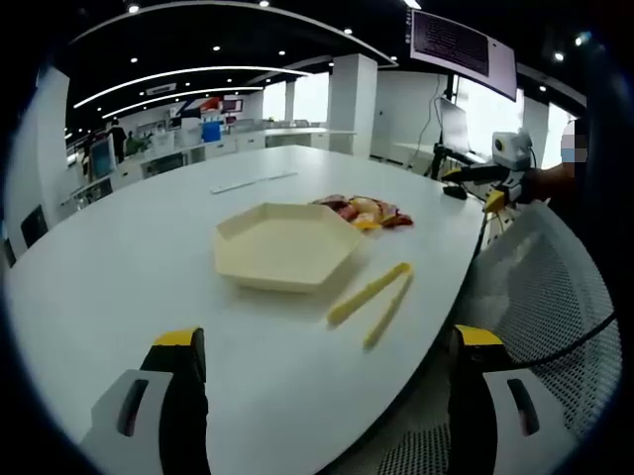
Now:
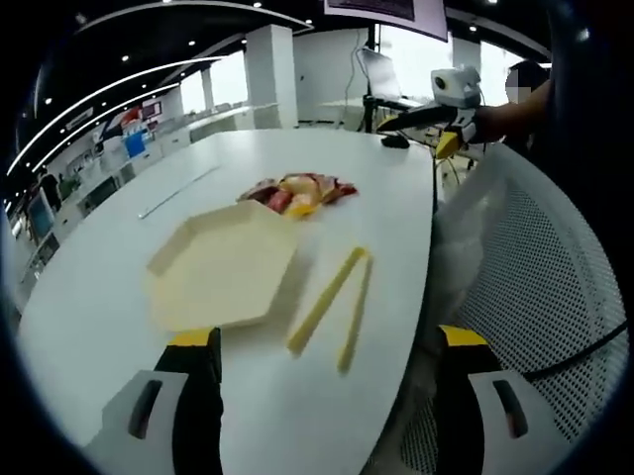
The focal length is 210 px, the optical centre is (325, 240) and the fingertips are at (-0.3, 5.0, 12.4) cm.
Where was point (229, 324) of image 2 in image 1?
[283, 284]
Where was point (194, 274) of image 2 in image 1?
[259, 246]
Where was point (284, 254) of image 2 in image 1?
[341, 253]
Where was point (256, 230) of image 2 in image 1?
[322, 228]
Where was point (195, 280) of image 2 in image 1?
[259, 251]
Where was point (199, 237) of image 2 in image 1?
[269, 221]
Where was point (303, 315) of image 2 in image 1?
[346, 299]
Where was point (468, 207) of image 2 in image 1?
[503, 252]
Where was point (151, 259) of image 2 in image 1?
[222, 222]
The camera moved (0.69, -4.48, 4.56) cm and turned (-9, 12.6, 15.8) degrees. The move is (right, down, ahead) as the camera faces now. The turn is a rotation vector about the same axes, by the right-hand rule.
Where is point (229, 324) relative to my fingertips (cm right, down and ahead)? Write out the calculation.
Match in image 1: (283, 284)
Lens distortion: too large to triangulate
Depth ≈ 16.0 cm
Right of the camera ≈ -8.5 cm
Down from the camera ≈ 7.4 cm
Offset = (right, down, depth) - fingertips = (-8.5, 7.4, 16.0) - (-0.3, 5.0, 12.4) = (-8.2, 2.4, 3.6) cm
Between the fingers? no
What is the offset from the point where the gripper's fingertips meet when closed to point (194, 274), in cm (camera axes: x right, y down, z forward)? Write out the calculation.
Match in image 1: (259, 246)
Lens distortion: too large to triangulate
Depth ≈ 23.0 cm
Right of the camera ≈ -16.9 cm
Down from the camera ≈ 4.4 cm
Offset = (right, down, depth) - fingertips = (-16.9, 4.4, 23.0) - (-0.3, 5.0, 12.4) = (-16.6, -0.6, 10.6) cm
Between the fingers? no
